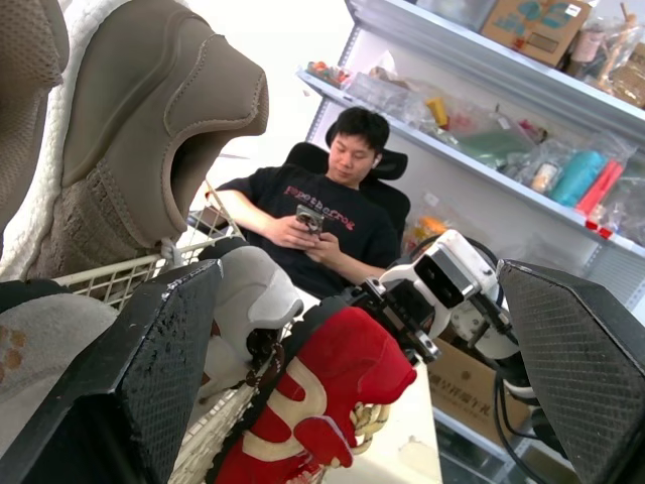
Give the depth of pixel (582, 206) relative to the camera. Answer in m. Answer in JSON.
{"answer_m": 1.316}
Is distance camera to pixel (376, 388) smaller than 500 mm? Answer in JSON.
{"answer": true}
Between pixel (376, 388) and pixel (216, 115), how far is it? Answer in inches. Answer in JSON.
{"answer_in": 6.3}
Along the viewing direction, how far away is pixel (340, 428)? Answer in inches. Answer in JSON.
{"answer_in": 8.4}
